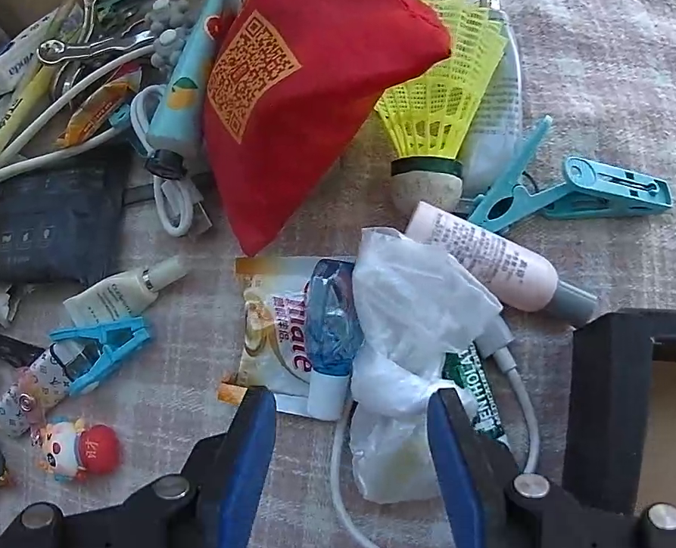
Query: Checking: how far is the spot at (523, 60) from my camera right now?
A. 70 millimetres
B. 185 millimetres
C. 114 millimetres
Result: B
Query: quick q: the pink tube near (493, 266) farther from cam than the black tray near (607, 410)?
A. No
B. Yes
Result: B
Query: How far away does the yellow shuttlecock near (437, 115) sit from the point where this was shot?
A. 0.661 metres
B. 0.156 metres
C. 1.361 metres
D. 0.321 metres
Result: B
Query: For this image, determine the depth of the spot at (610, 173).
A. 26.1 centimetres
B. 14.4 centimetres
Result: B
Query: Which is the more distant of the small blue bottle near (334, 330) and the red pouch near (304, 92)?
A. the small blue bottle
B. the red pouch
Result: A
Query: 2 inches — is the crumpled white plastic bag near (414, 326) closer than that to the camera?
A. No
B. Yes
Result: A
